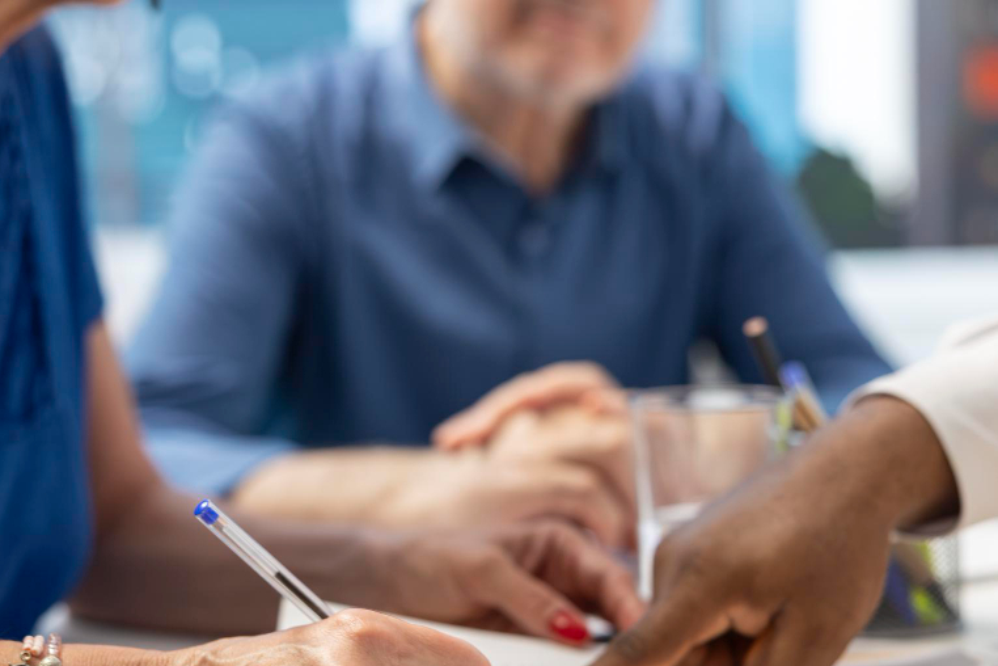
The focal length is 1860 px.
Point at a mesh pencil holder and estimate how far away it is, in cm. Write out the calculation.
Pixel: (920, 590)
Edge pixels: (896, 636), (944, 538)
Apparent size = √((944 − 896)² + (636 − 538)²) = 109 px
Actual size ≈ 4.5 cm
Depth = focal length × actual size / apparent size = 1860 × 4.5 / 109 = 76.8 cm
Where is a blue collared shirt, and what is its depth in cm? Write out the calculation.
Pixel: (459, 262)
Edge pixels: (155, 304), (804, 226)
Apparent size = √((804 − 155)² + (304 − 226)²) = 654 px
Actual size ≈ 43.7 cm
Depth = focal length × actual size / apparent size = 1860 × 43.7 / 654 = 124.3 cm
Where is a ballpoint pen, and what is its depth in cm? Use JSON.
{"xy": [269, 567], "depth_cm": 59.5}
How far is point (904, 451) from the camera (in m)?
0.658
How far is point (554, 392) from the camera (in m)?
0.977
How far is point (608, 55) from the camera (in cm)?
121.3
